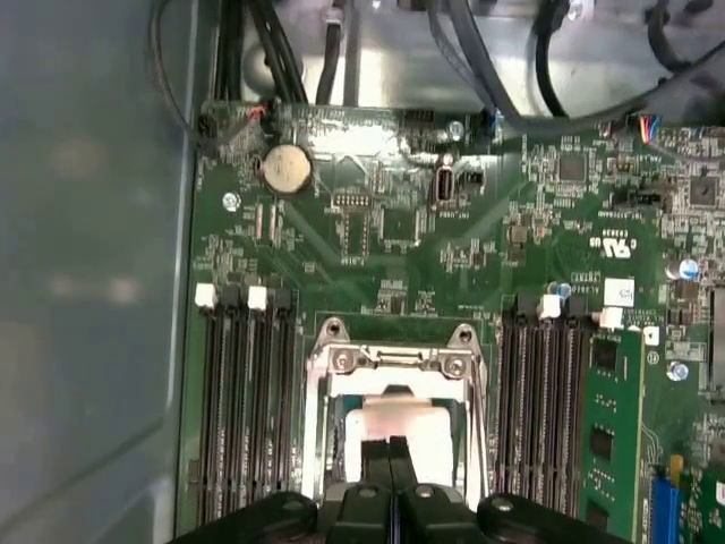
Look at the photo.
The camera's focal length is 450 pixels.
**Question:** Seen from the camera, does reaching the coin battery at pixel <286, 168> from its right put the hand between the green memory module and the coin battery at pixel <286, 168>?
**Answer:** yes

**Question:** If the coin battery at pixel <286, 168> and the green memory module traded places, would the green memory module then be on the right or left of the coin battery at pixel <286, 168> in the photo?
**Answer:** left

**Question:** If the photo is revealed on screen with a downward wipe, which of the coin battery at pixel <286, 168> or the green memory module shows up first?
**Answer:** the coin battery

